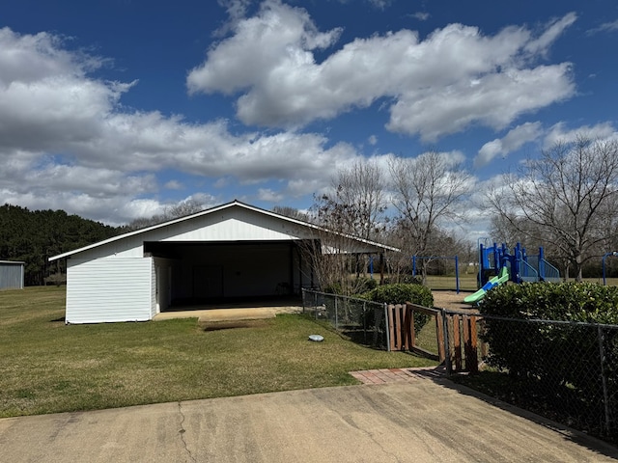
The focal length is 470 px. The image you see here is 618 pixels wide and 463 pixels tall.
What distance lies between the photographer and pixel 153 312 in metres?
18.6

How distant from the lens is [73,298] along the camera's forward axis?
17547 mm

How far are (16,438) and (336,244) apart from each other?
1337 cm

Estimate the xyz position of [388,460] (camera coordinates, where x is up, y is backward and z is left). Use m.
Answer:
(-1.97, -4.01, -0.68)

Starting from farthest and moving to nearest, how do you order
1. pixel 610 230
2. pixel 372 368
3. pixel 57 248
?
1. pixel 57 248
2. pixel 610 230
3. pixel 372 368

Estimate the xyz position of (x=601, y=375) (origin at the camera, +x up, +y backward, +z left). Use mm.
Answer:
(-1397, -4512, -2827)

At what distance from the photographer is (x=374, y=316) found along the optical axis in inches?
422

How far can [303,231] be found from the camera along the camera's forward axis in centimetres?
1920

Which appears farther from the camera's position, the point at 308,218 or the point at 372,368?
the point at 308,218

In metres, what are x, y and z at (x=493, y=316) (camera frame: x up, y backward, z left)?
(-1.16, -6.31, -2.50)

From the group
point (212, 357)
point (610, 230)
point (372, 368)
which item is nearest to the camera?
point (372, 368)

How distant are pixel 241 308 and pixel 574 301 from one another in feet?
54.7

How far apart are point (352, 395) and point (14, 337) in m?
12.3

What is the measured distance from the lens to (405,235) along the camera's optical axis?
27.9 metres

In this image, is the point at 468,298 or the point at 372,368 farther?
the point at 468,298

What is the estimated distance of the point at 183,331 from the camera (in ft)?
46.8

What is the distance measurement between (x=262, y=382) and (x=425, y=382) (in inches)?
95.3

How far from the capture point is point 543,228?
1165 inches

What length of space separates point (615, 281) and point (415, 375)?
38794 millimetres

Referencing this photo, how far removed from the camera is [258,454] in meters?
4.23

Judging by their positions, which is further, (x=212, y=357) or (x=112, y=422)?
(x=212, y=357)

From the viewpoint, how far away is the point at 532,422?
489 cm

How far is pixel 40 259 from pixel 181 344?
180 ft
